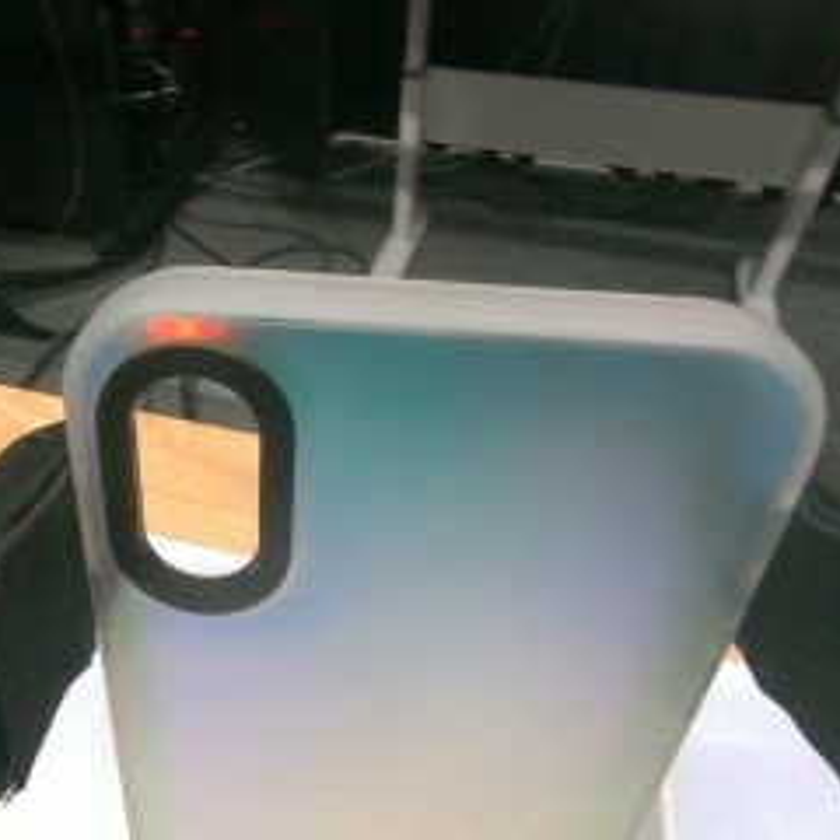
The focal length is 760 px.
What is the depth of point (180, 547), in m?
0.37
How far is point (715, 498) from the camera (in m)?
0.07
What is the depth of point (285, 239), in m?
1.76
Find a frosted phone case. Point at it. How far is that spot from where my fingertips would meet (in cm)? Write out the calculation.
Where the fingertips would meet: at (387, 475), depth ≈ 11.2 cm
Frosted phone case: at (428, 579), depth ≈ 7.6 cm
Ahead = object depth − fingertip depth = 7.6 − 11.2 = -3.6 cm
Right of the fingertips ≈ 0.1 cm
Down from the fingertips ≈ 0.8 cm
Total distance = √(ahead² + right² + down²) = √((-3.6)² + 0.1² + 0.8²) = 3.7 cm
